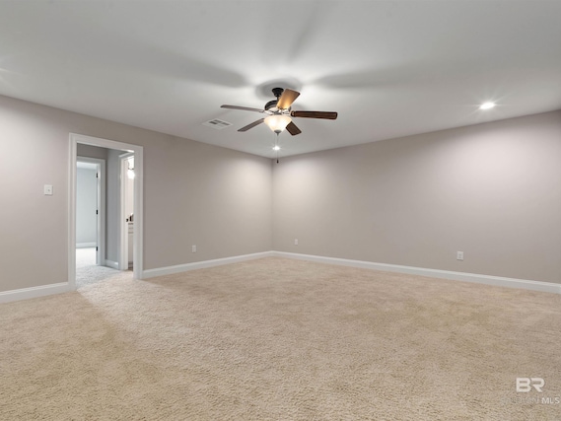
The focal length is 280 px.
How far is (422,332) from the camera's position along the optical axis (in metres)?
2.52

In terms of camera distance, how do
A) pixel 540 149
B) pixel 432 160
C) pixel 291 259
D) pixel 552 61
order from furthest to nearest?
pixel 291 259
pixel 432 160
pixel 540 149
pixel 552 61

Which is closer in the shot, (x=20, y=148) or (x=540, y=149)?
(x=20, y=148)

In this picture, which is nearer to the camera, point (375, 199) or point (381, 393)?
point (381, 393)

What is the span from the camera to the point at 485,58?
2.57m

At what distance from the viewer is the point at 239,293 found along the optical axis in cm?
363

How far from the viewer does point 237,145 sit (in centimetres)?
559

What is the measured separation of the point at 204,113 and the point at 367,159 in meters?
3.24

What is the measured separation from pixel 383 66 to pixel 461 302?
2801 millimetres

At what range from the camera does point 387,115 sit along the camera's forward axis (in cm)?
399

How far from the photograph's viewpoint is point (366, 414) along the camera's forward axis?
4.83 ft

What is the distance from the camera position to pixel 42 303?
3.11m

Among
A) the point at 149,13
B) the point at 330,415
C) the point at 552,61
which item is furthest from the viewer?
the point at 552,61

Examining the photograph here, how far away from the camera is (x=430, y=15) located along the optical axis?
199 cm

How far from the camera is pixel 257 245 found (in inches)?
257

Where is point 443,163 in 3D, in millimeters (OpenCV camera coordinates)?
(2644, -774, 4719)

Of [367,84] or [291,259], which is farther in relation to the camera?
[291,259]

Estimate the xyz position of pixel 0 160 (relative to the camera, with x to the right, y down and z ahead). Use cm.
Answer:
(-330, -59, 311)

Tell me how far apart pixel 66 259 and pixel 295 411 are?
3.66m

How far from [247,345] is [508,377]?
1743 mm

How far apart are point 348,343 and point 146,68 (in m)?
3.04

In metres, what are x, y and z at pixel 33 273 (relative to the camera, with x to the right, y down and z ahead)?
(-3.09, 0.79, 3.33)

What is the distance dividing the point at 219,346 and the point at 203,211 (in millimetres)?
3518
